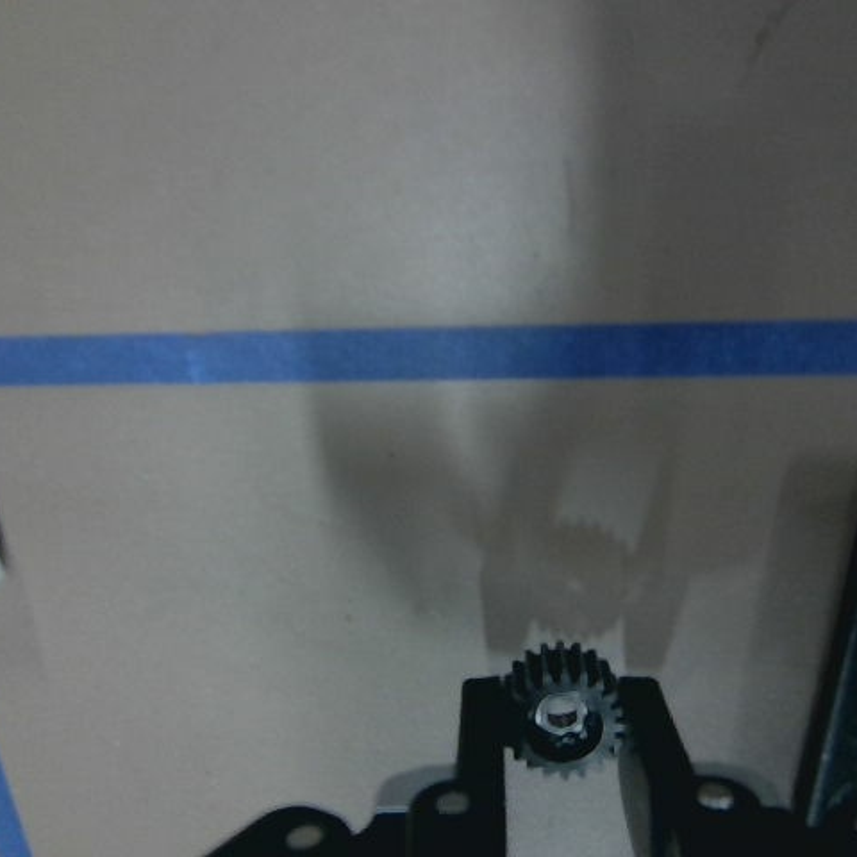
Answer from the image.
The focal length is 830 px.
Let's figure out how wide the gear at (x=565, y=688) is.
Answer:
~1.8 cm.
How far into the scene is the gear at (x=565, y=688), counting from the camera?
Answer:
~14.9 cm.
